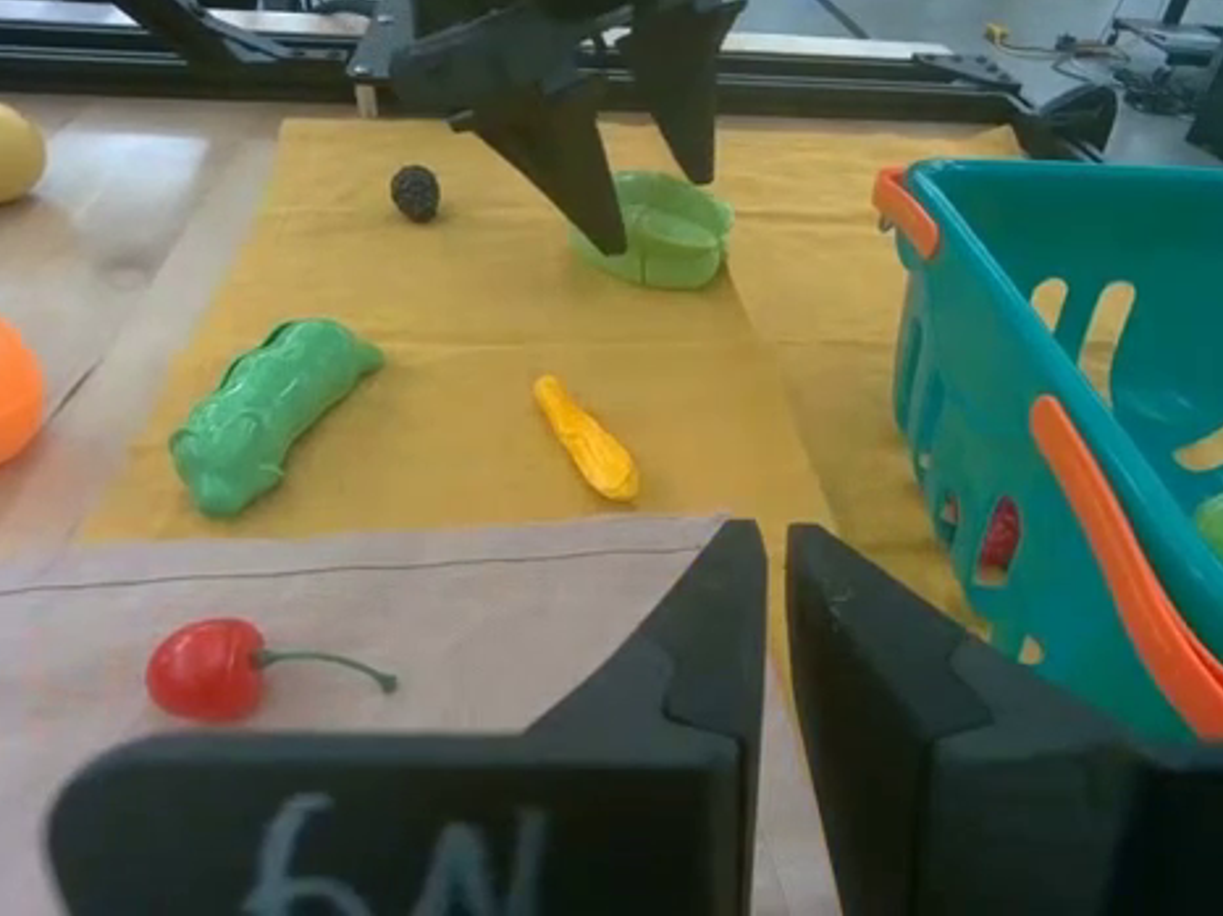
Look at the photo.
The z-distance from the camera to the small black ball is forty centimetres.
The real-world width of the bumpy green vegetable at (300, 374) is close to three centimetres.
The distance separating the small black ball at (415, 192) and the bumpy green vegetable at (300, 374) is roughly fifteen centimetres.
